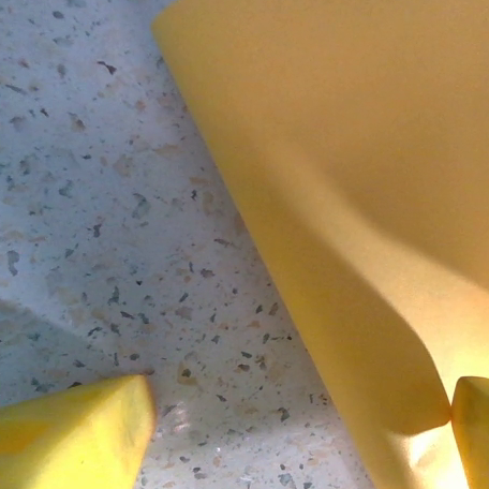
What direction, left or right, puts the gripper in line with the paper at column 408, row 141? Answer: right
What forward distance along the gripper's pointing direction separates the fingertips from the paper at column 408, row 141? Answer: About 1.1 in, forward only.
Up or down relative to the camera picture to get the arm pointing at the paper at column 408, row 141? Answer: Move up in the image.
